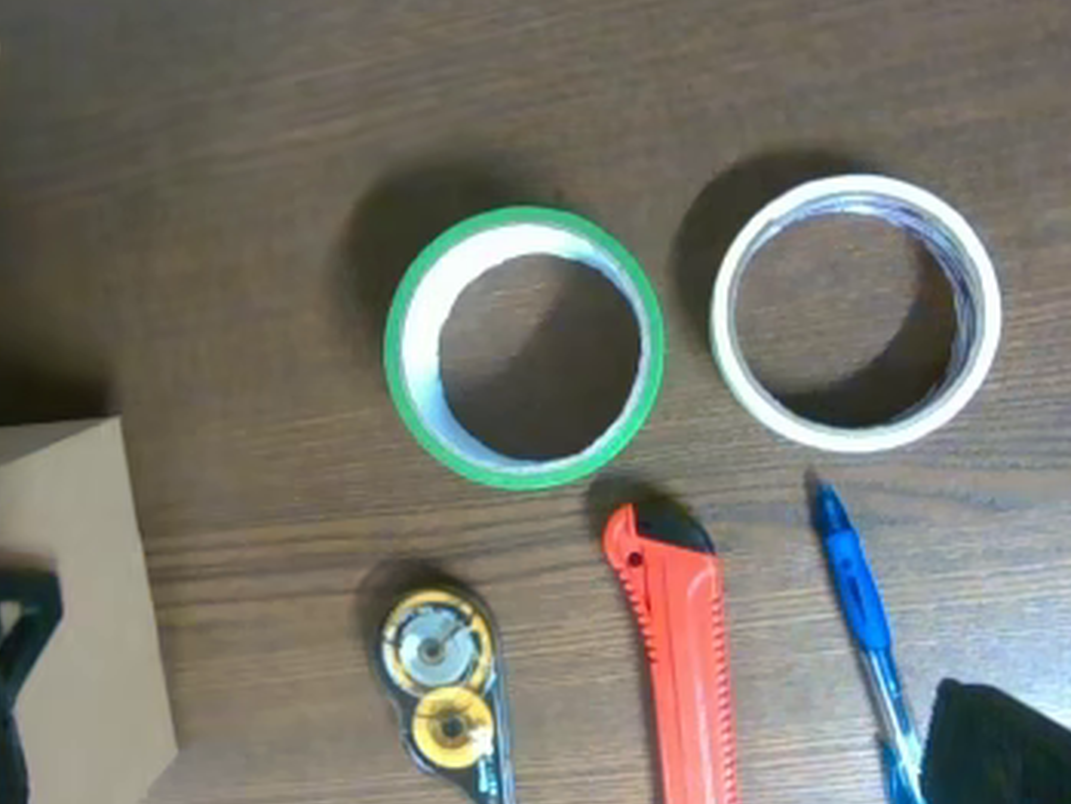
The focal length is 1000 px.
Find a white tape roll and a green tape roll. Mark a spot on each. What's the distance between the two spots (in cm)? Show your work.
White tape roll: pixel (876, 197), depth: about 33.1 cm
Green tape roll: pixel (523, 231), depth: about 32.3 cm
Offset across the image: about 11.9 cm
Depth offset = 33.1 - 32.3 = 0.8 cm
Straight-line distance = sqrt(offset across the image^2 + depth offset^2) = sqrt(11.9^2 + 0.8^2) = 11.9 cm
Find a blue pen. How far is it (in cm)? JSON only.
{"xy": [854, 584], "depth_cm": 33.5}
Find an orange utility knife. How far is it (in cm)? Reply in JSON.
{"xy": [658, 547], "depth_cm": 33.9}
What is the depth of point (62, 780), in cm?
31.3
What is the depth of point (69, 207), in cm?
40.0
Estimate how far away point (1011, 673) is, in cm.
33.2
